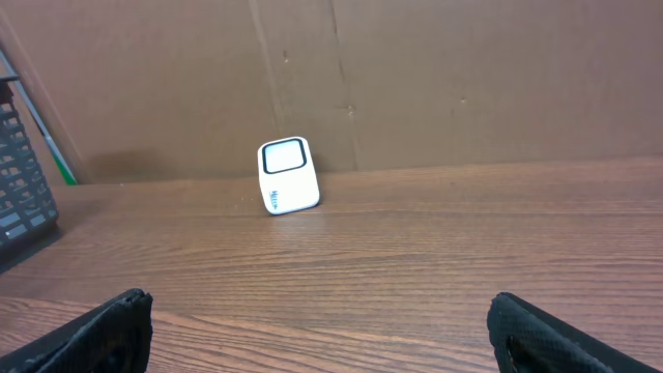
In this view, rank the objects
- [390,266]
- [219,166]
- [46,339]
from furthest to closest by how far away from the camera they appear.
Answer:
[219,166]
[390,266]
[46,339]

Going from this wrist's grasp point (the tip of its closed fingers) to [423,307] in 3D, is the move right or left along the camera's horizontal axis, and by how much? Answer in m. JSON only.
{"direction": "right", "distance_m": 0.092}

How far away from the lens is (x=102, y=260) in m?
0.516

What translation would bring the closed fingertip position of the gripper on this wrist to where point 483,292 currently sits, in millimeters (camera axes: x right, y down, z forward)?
(152, 71, 232)

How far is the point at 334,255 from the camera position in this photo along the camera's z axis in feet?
1.395

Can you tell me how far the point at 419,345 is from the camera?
0.288 metres

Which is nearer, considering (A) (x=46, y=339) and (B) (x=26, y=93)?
(A) (x=46, y=339)

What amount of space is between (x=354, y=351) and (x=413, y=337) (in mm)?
54

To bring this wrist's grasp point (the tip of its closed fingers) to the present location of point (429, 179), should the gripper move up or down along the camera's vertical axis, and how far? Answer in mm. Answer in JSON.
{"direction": "up", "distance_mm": 43}

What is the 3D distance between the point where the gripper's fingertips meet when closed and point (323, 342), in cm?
24.1

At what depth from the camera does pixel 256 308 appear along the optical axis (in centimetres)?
36.5

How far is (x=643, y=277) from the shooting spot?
31.0cm

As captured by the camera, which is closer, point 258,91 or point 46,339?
point 46,339

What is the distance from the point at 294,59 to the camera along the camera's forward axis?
595mm

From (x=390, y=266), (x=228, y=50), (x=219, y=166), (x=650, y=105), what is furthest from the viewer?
(x=219, y=166)

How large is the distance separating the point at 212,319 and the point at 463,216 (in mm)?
337

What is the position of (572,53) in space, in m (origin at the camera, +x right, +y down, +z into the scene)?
(0.346, -0.187, 0.472)

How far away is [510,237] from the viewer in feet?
1.291

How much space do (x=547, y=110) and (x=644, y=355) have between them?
37.3 cm

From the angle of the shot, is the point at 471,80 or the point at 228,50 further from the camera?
the point at 228,50

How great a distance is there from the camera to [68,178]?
3.101ft

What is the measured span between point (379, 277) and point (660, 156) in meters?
0.476

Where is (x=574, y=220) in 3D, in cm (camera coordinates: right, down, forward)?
(29.7, 4.3, 40.1)

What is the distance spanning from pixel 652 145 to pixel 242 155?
70.3cm

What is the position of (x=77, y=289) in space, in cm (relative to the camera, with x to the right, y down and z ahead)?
(-34.4, 14.3, 45.5)

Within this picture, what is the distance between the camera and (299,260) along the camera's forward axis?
16.88 inches

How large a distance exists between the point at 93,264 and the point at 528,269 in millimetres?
588
